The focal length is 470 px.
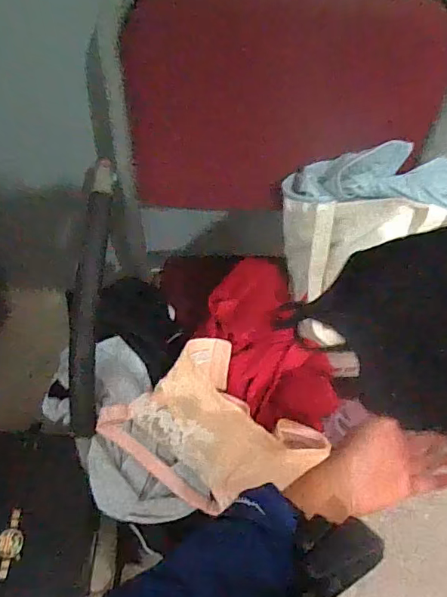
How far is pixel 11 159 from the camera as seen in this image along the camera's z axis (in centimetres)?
101.1

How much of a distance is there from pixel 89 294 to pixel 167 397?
0.562 ft

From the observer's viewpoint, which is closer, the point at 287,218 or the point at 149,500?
the point at 149,500

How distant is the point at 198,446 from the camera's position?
2.020 ft

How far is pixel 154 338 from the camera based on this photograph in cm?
73.2

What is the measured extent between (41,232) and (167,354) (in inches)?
20.82

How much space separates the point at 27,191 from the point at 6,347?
0.34 m

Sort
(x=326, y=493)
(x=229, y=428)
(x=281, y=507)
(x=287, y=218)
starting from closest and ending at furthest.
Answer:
(x=281, y=507), (x=326, y=493), (x=229, y=428), (x=287, y=218)

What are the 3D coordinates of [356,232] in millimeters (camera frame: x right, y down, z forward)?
(181, -90, 650)

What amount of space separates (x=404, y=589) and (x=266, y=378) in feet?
2.53

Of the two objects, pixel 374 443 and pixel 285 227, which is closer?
pixel 374 443

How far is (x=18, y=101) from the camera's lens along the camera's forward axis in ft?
3.30

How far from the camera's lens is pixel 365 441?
435 mm

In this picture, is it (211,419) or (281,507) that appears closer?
(281,507)

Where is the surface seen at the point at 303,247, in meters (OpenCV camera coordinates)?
(0.116, -0.073, 0.684)

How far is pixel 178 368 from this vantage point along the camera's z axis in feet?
2.09

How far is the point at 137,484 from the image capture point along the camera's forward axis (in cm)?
63.2

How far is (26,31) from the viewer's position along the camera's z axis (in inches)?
38.33

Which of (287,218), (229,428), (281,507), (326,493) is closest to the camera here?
(281,507)

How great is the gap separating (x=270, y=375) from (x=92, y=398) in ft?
0.79

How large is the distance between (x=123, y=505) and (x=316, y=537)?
34.9 centimetres

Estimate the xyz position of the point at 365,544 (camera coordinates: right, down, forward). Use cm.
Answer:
(10.5, 18.2, 35.1)

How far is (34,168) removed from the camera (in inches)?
40.65
